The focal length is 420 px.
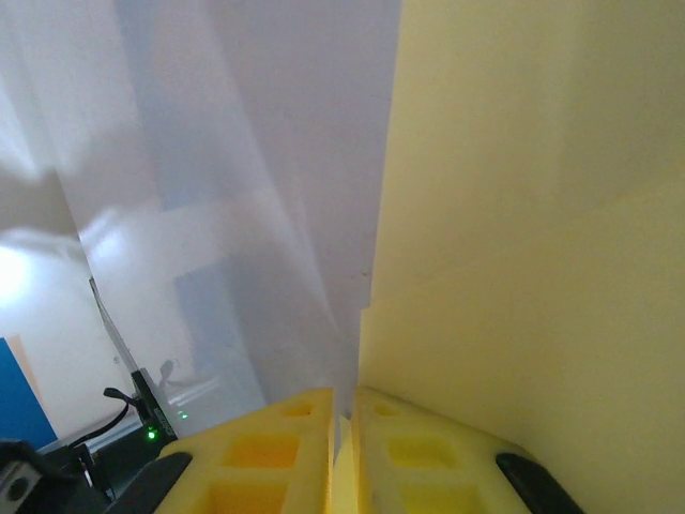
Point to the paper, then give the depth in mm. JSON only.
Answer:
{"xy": [535, 268], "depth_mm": 54}

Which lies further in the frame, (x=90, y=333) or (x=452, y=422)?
(x=90, y=333)

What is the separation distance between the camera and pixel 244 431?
7.1cm

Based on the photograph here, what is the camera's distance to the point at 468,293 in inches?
2.50

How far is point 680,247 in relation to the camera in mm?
41

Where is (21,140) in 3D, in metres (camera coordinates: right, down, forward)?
(-0.391, -0.143, 0.511)

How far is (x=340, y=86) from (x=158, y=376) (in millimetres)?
390

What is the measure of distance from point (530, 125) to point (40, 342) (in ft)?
2.489

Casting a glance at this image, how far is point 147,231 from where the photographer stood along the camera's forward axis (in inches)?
8.90

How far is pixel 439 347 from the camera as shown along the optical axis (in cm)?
7.2

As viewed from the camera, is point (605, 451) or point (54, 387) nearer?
point (605, 451)

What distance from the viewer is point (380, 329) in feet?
0.276

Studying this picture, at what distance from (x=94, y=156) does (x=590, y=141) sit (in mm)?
306

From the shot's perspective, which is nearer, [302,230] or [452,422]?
[452,422]

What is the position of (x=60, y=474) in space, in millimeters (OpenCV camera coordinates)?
(-93, 73, 139)

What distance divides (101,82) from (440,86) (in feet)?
0.658

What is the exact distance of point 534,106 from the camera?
0.154ft

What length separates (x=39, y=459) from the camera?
13.2 cm
